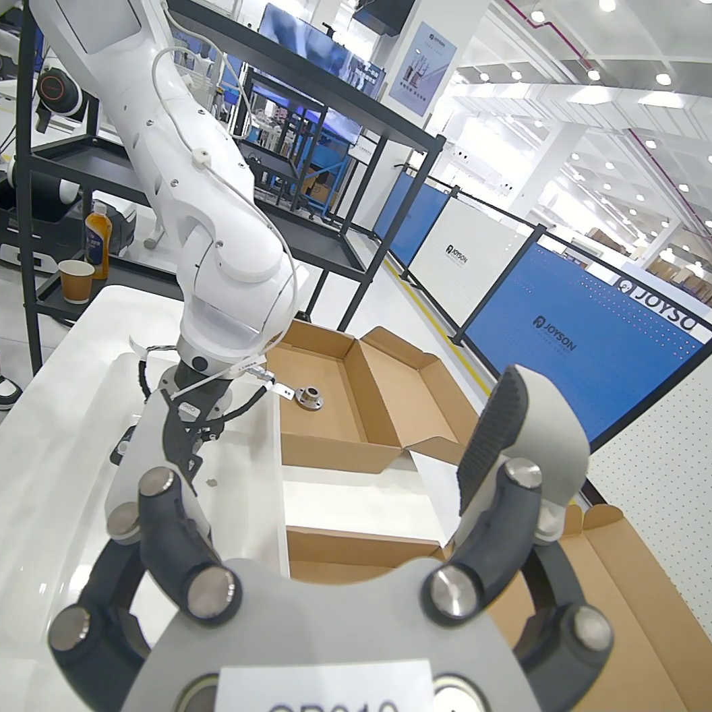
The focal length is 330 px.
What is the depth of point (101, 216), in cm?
73.7
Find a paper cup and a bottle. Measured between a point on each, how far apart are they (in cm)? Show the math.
Paper cup: at (77, 275), depth ≈ 69.2 cm
Bottle: at (98, 226), depth ≈ 73.6 cm
Gap in the image plane ≈ 12.6 cm
Depth gap = 73.6 − 69.2 = 4.4 cm
Distance = √(gap in the image plane² + depth gap²) = √(12.6² + 4.4²) = 13.3 cm
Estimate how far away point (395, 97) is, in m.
2.465
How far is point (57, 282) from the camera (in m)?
0.730
